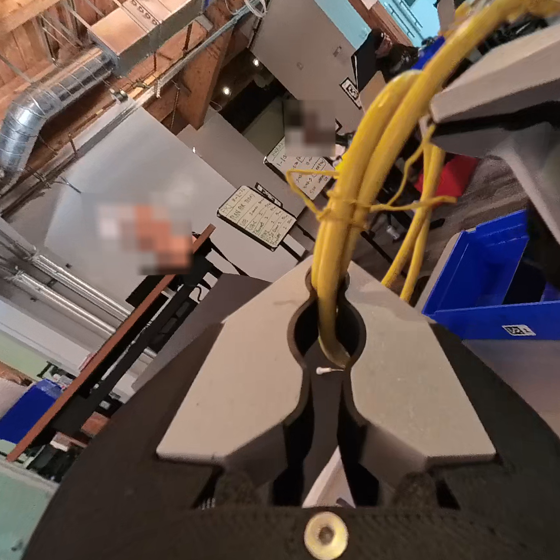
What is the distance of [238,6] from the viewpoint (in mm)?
5155

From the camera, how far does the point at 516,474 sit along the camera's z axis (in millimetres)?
53

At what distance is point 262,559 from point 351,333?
0.204 ft

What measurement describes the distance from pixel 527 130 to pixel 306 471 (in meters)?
0.455

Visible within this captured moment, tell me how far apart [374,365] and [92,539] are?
0.192ft

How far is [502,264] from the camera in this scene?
651 mm

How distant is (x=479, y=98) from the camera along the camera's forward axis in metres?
0.078

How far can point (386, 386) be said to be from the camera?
73mm

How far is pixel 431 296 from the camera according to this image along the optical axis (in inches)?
24.19

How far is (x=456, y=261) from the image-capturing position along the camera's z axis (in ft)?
2.121

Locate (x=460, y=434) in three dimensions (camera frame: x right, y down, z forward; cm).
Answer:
(3.5, 3.0, 6.1)

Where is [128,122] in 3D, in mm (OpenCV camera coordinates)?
(-1791, -1921, 4776)

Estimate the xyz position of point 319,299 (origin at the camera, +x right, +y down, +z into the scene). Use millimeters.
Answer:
(14, 7, 107)

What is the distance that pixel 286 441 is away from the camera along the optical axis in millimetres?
68

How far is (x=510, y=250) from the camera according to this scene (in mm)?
618
